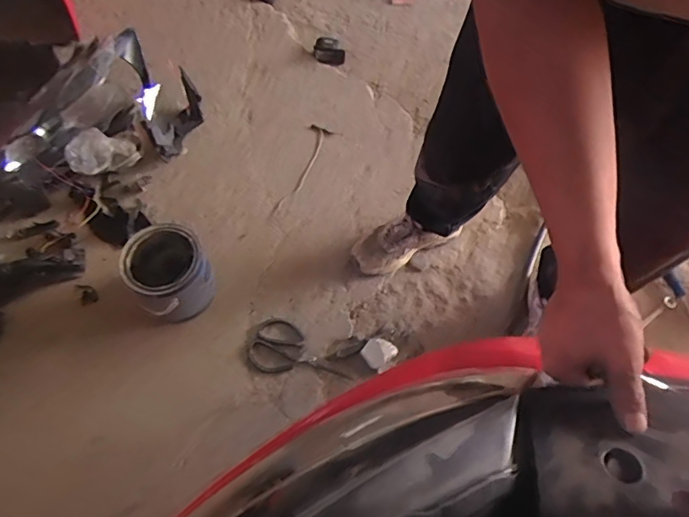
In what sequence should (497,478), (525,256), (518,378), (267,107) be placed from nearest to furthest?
(497,478), (518,378), (525,256), (267,107)

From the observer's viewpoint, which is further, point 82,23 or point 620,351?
point 82,23

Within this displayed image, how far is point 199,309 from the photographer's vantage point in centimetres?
112.1

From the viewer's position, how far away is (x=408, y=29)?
158.8 centimetres

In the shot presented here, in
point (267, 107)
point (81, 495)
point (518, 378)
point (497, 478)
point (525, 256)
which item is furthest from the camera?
point (267, 107)

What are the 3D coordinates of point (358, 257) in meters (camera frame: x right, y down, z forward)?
(0.032, -0.002, 1.143)

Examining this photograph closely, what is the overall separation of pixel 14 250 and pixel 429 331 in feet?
3.100

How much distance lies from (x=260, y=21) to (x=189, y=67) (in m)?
0.316

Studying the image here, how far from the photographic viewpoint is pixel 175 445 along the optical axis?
101.1 cm

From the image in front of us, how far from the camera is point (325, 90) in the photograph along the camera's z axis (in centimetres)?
144.6

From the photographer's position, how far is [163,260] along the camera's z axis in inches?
44.40

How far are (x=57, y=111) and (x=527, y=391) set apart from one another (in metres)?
1.193

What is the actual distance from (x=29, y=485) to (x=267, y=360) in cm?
48.1

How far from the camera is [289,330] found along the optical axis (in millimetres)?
1121

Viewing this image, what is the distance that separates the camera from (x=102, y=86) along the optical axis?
128.0 centimetres

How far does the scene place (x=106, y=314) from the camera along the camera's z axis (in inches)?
42.82

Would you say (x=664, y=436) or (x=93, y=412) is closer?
(x=664, y=436)

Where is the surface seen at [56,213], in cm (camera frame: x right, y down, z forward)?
(-67.2, -10.6, 121.9)

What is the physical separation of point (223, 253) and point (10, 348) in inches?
18.28

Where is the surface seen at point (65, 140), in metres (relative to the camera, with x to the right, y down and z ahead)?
(-0.664, -0.280, 1.241)

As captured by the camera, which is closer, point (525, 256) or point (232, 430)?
point (232, 430)

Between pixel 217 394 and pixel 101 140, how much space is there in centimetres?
64.3

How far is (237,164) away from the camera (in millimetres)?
1322
